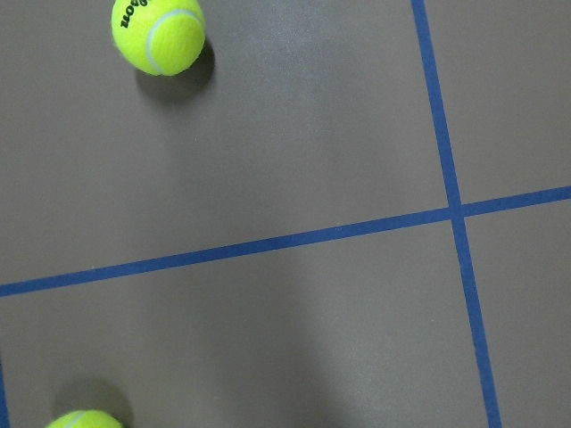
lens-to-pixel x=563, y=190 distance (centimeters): 32.3
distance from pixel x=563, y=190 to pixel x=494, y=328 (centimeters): 12.2
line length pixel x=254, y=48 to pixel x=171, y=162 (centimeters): 11.8
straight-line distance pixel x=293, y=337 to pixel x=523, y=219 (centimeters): 20.6
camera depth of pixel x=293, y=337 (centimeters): 33.8
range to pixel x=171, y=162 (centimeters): 34.8
